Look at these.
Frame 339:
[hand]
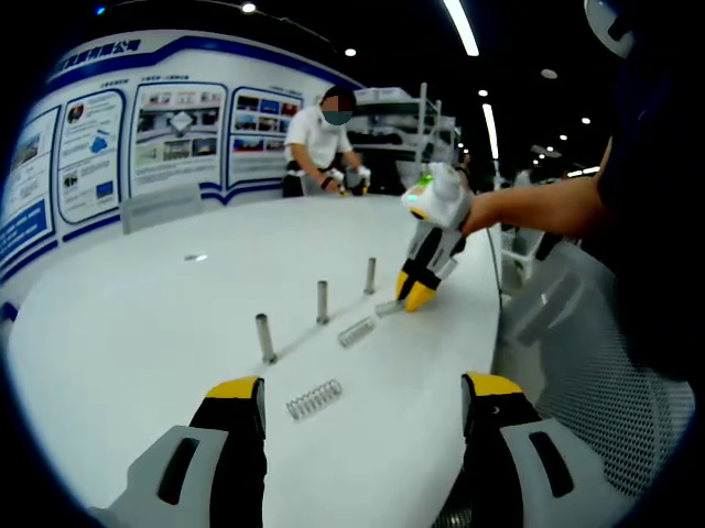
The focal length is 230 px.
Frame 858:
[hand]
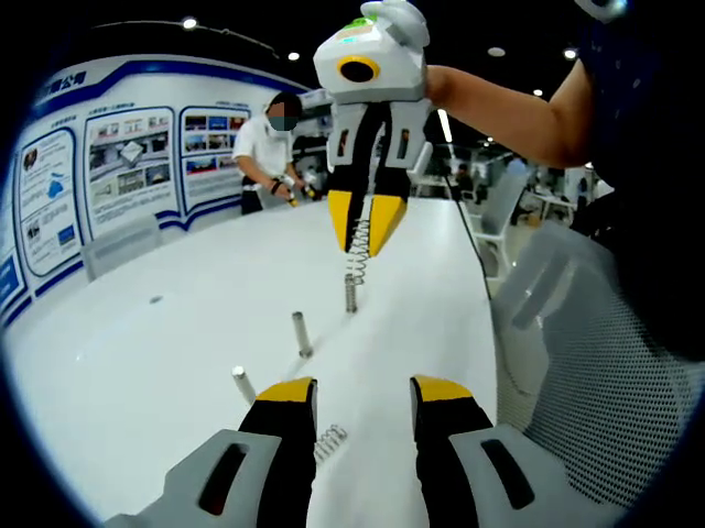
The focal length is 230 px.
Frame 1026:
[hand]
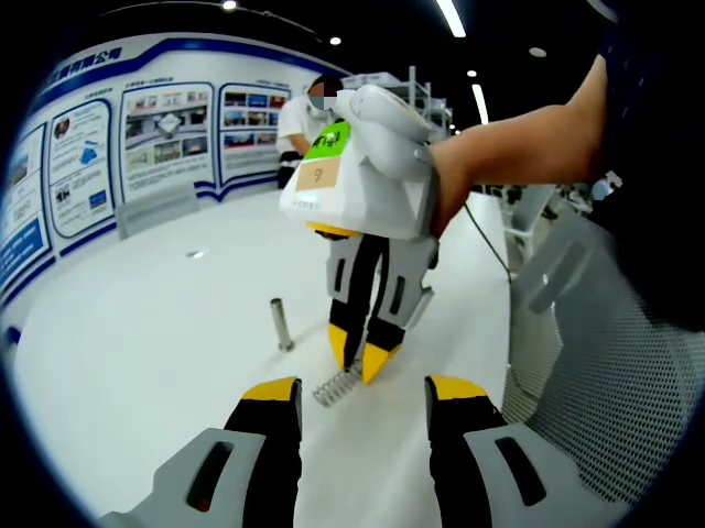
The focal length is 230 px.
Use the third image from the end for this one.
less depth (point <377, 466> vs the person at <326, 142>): Point <377, 466>.
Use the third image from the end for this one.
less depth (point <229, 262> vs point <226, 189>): Point <229, 262>.
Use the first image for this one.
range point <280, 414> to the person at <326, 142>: 5 feet.
